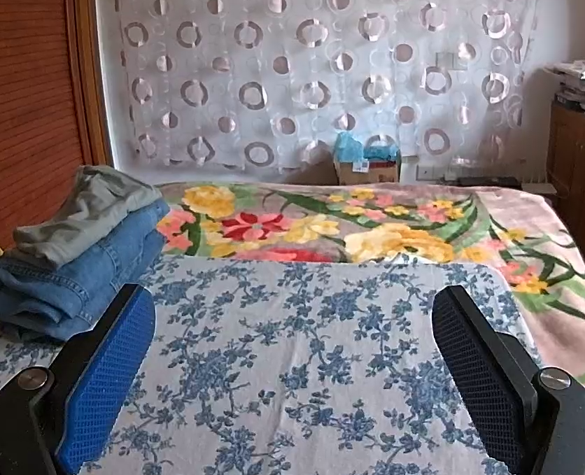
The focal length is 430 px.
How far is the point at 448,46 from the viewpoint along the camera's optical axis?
72.04 inches

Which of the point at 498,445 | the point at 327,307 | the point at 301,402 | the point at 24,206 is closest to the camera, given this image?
the point at 498,445

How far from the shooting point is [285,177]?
2252 mm

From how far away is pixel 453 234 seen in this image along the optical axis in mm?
1159

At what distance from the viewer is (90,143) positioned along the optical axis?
4.480 ft

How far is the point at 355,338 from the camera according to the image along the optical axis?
0.44 metres

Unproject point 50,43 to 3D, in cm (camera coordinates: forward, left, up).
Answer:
(109.4, 72.9, 56.4)

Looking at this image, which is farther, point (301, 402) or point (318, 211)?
point (318, 211)

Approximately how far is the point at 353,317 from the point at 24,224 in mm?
1007

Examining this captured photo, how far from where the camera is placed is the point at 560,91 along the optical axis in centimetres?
177.1

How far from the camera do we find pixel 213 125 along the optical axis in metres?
2.20

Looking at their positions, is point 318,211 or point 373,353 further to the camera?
point 318,211

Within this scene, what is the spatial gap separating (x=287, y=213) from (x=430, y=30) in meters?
1.20

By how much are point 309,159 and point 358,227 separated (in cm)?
103.6

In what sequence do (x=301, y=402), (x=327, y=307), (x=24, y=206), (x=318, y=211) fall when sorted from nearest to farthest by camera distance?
(x=301, y=402)
(x=327, y=307)
(x=24, y=206)
(x=318, y=211)

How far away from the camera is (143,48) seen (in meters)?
2.07

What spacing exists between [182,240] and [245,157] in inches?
45.73

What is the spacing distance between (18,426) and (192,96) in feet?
7.41

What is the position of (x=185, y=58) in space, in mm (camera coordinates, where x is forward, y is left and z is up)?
(2062, 541, 895)

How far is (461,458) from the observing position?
0.29m

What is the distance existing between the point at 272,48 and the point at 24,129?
129.8 cm

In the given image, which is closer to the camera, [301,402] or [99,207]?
[301,402]

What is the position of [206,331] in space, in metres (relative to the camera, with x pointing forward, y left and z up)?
(0.459, 0.090, -0.101)
